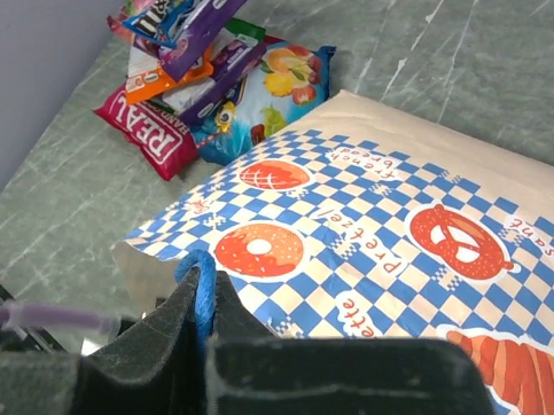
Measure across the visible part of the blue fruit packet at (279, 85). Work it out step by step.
True span ~ 22.0 cm
Edge pixels: (196, 144), (334, 47)
Span in the image = sqrt((334 - 196)**2 + (144 - 47)**2) = 169 px
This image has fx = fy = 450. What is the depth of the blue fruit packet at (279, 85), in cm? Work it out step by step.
Distance = focal length * true span / span in the image = 450 * 22.0 / 169 = 58.6 cm
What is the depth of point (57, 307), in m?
0.610
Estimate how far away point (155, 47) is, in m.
0.520
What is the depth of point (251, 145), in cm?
54.3
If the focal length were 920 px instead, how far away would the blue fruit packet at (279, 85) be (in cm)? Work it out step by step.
Distance = focal length * true span / span in the image = 920 * 22.0 / 169 = 119.8 cm
